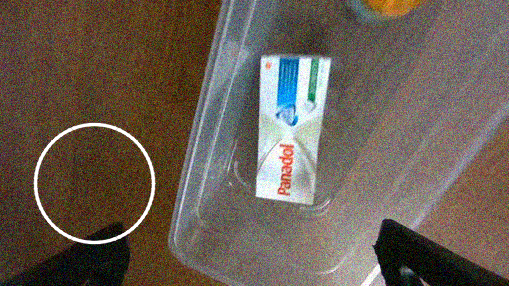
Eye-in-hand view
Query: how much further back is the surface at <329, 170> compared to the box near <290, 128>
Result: 3.7 cm
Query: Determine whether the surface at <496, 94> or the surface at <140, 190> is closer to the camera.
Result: The surface at <496, 94>
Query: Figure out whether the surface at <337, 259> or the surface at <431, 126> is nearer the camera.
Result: The surface at <431, 126>
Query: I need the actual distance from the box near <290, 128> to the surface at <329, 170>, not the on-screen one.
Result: 6.8 cm
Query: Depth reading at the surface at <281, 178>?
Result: 22.4 cm
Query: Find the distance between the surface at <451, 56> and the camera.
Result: 19.4 cm
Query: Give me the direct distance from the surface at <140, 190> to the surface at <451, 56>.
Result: 33.3 cm
